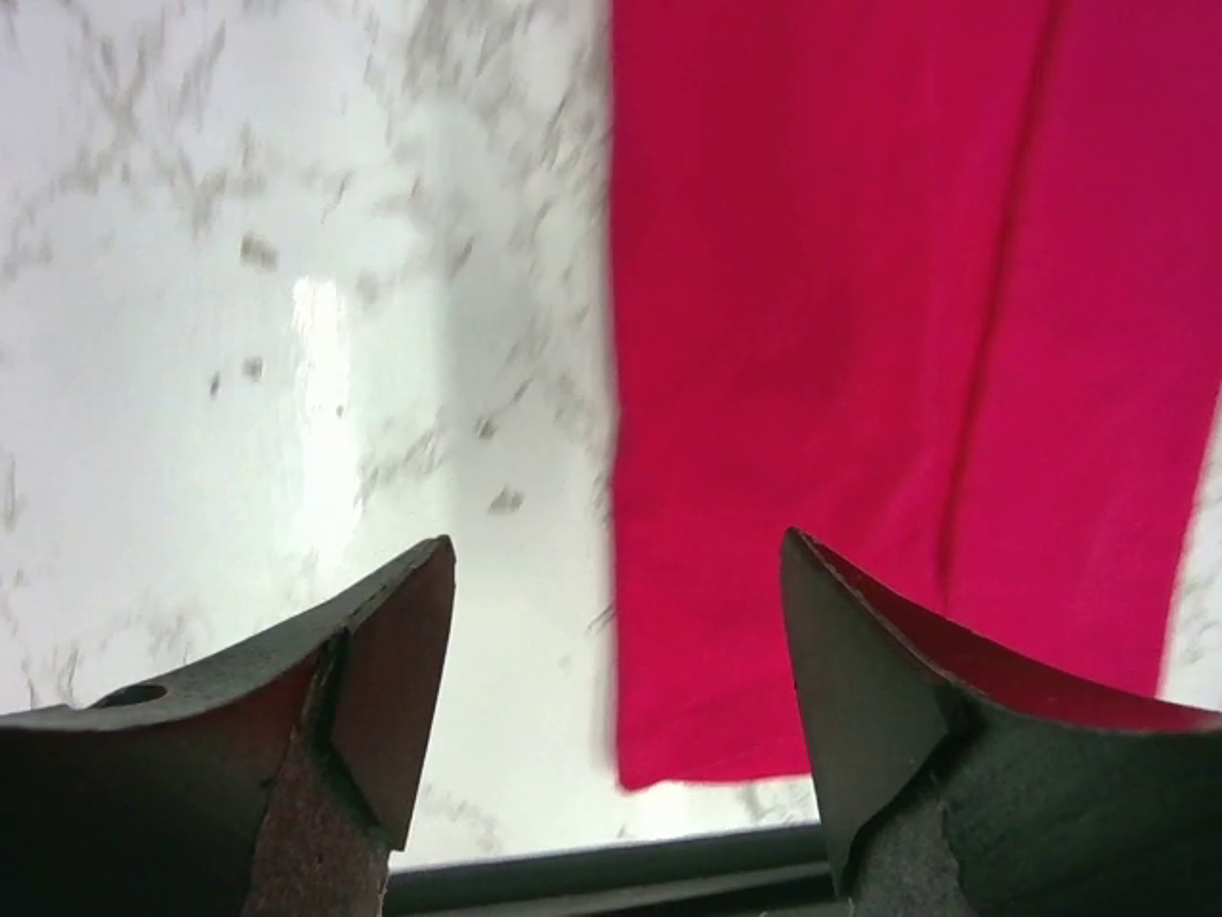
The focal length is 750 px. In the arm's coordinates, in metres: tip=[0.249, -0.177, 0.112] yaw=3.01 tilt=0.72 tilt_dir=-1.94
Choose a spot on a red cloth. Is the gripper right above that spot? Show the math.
Red cloth: at (898, 344)
Where the gripper would land: (556, 463)
Offset right in the image ≈ 0.116 m
Offset up in the image ≈ 0.038 m
Image right, in the arm's axes = (cos(yaw), sin(yaw)) = (cos(3.01), sin(3.01)) = (-0.991, 0.131)
Image up, in the arm's axes = (-sin(yaw), cos(yaw)) = (-0.131, -0.991)
Move = offset right × image right + offset up × image up = 0.116 × (-0.991, 0.131) + 0.038 × (-0.131, -0.991) = (-0.120, -0.022) m
Goal = tip + move = (0.249, -0.177) + (-0.120, -0.022) = (0.129, -0.199) m
Length of the move = √((-0.120)² + (-0.022)²) = 0.122 m
Lined up (within 0.02 m)? 0.122 ≥ 0.02, so no
